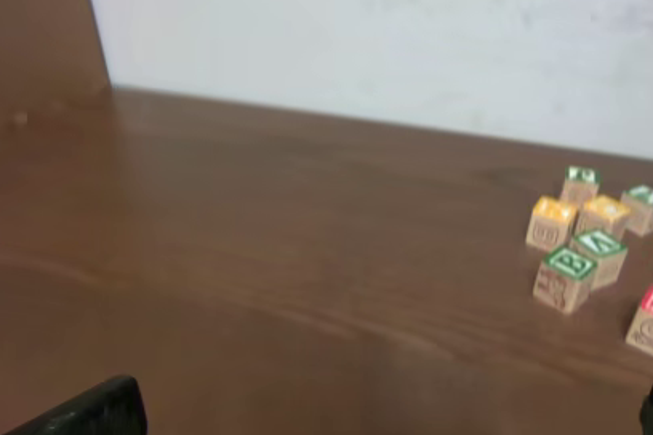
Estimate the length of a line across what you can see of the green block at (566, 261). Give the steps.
Physical size ≈ 2.8 cm
Opposite edges: (551, 254), (590, 273)
Size in the image = √((590 - 551)² + (273 - 254)²) = 43 px
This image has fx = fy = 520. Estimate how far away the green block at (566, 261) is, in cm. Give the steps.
Depth = focal length · physical size / size in the image = 520 · 2.8 / 43 = 33.9 cm
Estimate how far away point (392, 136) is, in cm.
59.7
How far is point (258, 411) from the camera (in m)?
0.279
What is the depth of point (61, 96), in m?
0.627
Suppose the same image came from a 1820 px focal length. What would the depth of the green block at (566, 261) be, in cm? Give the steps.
Depth = focal length · physical size / size in the image = 1820 · 2.8 / 43 = 118.5 cm
